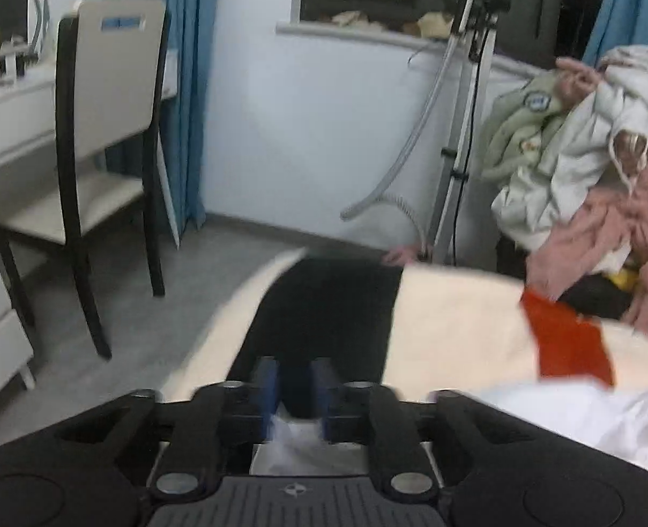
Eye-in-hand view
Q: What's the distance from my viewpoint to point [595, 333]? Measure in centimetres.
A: 32.1
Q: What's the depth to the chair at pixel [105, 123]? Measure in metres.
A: 0.718
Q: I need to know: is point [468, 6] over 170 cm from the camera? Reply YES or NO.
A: NO.
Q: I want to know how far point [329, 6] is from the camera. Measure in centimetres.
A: 113.1
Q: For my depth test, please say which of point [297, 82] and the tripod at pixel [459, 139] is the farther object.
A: point [297, 82]
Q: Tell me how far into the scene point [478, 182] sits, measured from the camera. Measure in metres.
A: 1.132
